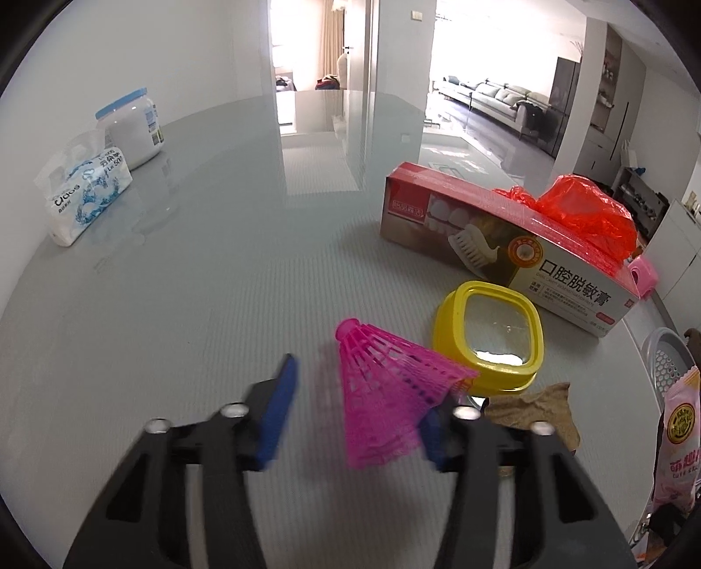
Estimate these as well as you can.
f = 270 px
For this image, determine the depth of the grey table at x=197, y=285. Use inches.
around 6.9 in
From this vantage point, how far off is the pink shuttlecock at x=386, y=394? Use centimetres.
around 9.4 cm
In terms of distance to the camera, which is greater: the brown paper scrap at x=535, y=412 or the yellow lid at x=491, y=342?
the yellow lid
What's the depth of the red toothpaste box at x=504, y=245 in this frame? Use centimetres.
around 15.5 cm
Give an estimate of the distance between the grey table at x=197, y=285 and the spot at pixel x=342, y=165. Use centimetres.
around 21.7 cm
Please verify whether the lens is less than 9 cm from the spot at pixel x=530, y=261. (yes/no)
no
